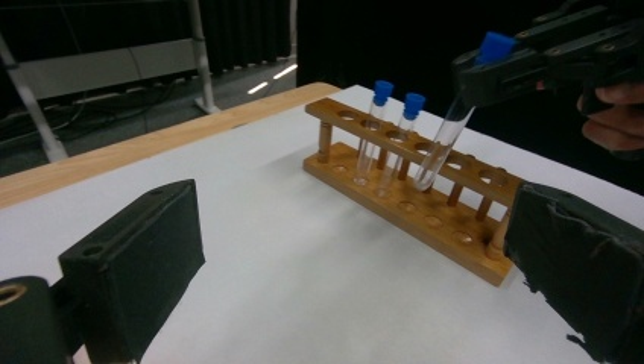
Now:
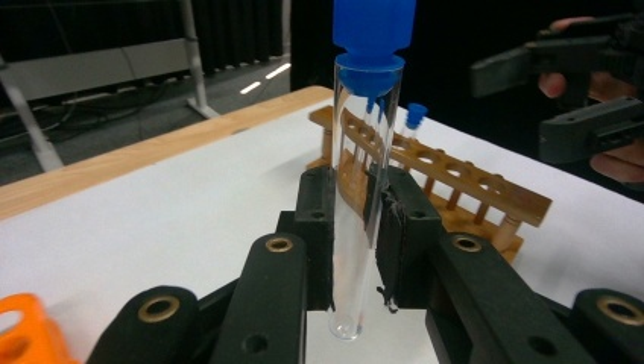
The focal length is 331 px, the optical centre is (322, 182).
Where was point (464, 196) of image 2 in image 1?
[465, 190]
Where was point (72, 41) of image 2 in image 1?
[82, 41]
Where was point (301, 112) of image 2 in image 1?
[301, 107]
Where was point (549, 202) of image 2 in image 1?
hidden
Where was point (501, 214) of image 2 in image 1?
[504, 208]
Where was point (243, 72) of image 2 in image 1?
[251, 72]
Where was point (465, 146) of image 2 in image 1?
[469, 142]
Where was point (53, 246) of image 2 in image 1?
[43, 237]
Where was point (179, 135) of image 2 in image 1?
[178, 130]
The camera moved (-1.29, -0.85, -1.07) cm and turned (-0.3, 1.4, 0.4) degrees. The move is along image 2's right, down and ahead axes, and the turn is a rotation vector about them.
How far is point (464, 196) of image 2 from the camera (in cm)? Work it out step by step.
Same point in image 1: (465, 190)
Lens distortion: small
Without the rotation = (465, 190) rotated by (0.3, -1.4, -0.4) degrees = (456, 187)
Disparity in y = 187 − 196 = -9 px, too small to triangulate
Estimated depth ≈ 39.9 cm
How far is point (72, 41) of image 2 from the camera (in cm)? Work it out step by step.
Same point in image 1: (82, 41)
Lens distortion: small
Without the rotation = (82, 41) rotated by (0.3, -1.4, -0.4) degrees = (68, 38)
Disparity in x = 68 − 72 = -4 px, too small to triangulate
Estimated depth ≈ 157.5 cm
